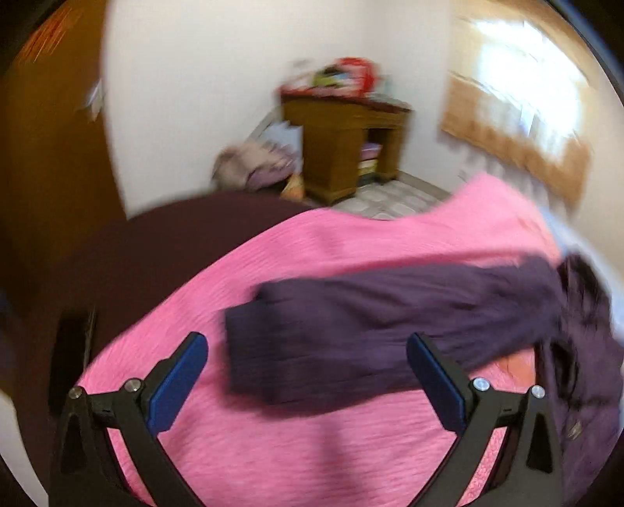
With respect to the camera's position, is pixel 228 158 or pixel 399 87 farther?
pixel 399 87

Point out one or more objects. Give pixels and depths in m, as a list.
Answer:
- sleeve [371,312]: 0.186 m

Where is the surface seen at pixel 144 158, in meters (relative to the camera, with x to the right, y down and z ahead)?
(-0.924, -0.615, 1.055)

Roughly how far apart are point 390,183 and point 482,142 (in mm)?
1044

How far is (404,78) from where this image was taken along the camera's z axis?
163.8 centimetres

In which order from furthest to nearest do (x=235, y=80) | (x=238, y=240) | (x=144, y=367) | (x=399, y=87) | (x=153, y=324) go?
(x=399, y=87) > (x=235, y=80) > (x=238, y=240) > (x=153, y=324) > (x=144, y=367)

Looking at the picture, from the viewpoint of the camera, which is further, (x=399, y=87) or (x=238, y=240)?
(x=399, y=87)

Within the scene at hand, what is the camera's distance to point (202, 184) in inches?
56.76

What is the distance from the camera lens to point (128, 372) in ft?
0.594

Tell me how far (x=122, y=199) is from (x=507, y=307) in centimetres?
164.6

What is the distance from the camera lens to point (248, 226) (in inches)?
14.74

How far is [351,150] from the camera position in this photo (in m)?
1.473

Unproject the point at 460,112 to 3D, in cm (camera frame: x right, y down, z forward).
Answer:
(136.6, -133.1, 143.0)

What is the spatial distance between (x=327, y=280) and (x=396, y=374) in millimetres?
104

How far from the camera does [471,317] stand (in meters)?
0.204

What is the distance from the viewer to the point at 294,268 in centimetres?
29.6

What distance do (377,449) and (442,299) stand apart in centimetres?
15.5

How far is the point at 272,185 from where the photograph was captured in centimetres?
143.5
